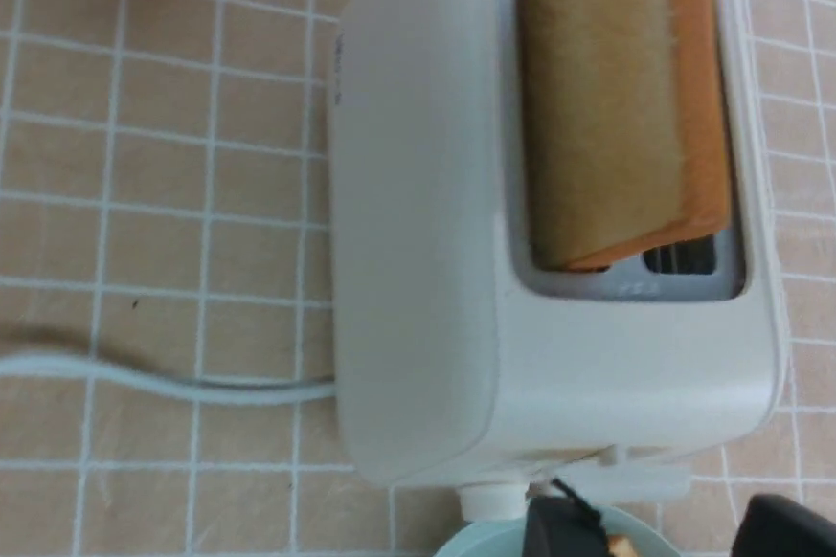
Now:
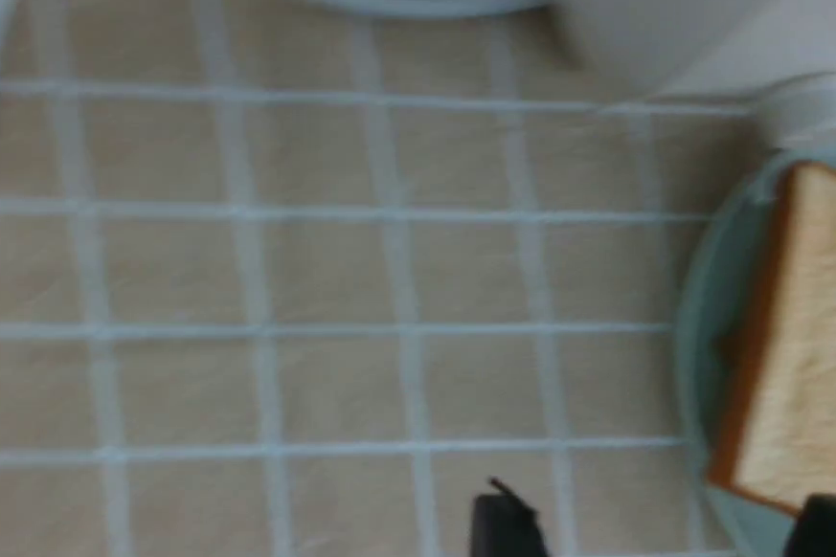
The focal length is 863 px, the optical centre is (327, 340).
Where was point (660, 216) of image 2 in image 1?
[394, 553]
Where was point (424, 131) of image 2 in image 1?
[226, 486]
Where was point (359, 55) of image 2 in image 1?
[185, 430]
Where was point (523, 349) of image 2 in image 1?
out of view
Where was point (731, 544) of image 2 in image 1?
out of view
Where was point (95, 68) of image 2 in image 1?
out of view
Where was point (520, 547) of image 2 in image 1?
on the gripper
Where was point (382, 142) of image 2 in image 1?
[194, 493]
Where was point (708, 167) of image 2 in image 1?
[436, 517]
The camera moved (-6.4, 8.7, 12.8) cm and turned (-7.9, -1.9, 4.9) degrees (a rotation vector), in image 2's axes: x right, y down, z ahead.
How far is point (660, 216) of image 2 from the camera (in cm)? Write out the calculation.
Match in image 1: (394, 553)
Lens distortion: small
With the camera's turn undone = (394, 553) rotated by (7.9, 1.9, -4.9) degrees = (434, 423)
Disparity in x = 434 - 660 = -226 px
Pixels from centre = 434 - 327 = 107 px
Depth = (focal length * move right - pixels from centre * move ahead) / disparity = (863 * (-6.4) - 107 * 12.8) / (-226) = (-5523.2 - 1369.6) / (-226) = -6892.8 / (-226) = 30.5 cm
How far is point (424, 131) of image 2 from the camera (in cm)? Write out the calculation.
Match in image 1: (226, 486)
Lens distortion: small
With the camera's turn undone = (226, 486) rotated by (7.9, 1.9, -4.9) degrees = (264, 372)
Disparity in y = 372 - 131 = 241 px
Pixels from centre = 372 - 340 = 32 px
Depth = (focal length * move down - pixels from centre * move ahead) / disparity = (863 * 8.7 - 32 * 12.8) / 241 = (7508.1 - 409.6) / 241 = 7098.5 / 241 = 29.5 cm
